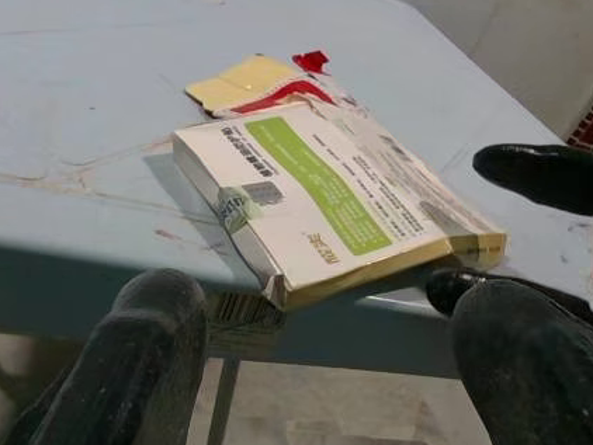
- please estimate depth for pixel (285, 75)
Reply in plain English.
- The image puts pixel (285, 75) at a depth of 356 millimetres.
- please estimate depth for pixel (356, 327)
Reply in plain English.
- The image puts pixel (356, 327) at a depth of 241 millimetres.
- please estimate depth for pixel (21, 148)
Reply in plain English.
- The image puts pixel (21, 148) at a depth of 227 millimetres.
- please estimate depth for pixel (513, 399)
Reply in plain English.
- The image puts pixel (513, 399) at a depth of 79 millimetres.
